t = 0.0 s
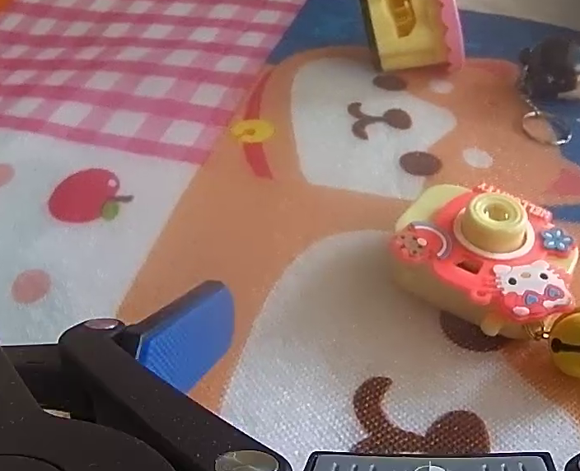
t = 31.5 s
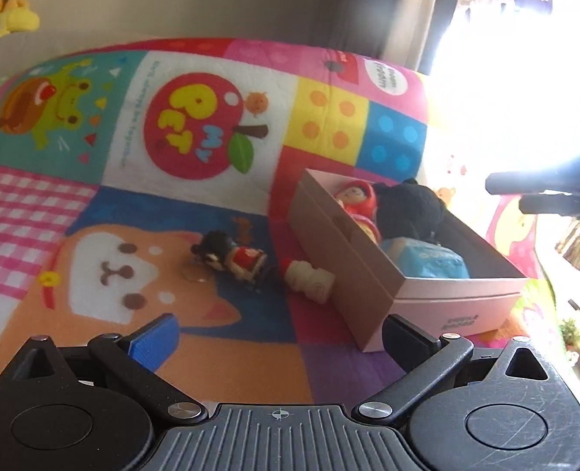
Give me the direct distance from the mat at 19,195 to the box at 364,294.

The actual distance between the mat at 19,195 and the box at 364,294 is close to 0.362 m.

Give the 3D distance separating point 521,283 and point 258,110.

Between point 521,283 and point 258,110, the distance is 0.351 m.

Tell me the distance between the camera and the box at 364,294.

Seen from the camera, the box at 364,294 lies at a depth of 0.230 m.

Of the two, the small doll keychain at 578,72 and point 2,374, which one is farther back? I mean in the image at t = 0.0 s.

Of the small doll keychain at 578,72 and point 2,374, the more remote from the camera is the small doll keychain at 578,72.

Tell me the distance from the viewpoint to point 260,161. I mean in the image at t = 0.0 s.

The camera is separated from point 260,161 by 0.240 m.

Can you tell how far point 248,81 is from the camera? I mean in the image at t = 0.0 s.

From the lens, point 248,81 is about 0.285 m away.

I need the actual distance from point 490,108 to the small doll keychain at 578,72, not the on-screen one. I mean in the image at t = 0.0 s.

The distance from point 490,108 to the small doll keychain at 578,72 is 0.046 m.

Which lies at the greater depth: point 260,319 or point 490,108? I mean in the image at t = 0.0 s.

Of point 260,319 and point 490,108, the more remote from the camera is point 490,108.

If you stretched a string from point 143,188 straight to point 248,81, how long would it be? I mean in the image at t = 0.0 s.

Taking depth into account, point 143,188 and point 248,81 are 0.087 m apart.

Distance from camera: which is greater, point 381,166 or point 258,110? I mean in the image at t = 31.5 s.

Ranking point 381,166 and point 258,110 by depth, the farther comes out as point 381,166.

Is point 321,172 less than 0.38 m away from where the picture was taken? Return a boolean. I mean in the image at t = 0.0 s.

true

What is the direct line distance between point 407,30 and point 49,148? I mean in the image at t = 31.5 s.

distance from point 407,30 to point 49,148 is roughly 0.706 m

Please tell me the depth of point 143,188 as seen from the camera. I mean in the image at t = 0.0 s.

Relative to the camera, point 143,188 sits at a depth of 0.227 m.

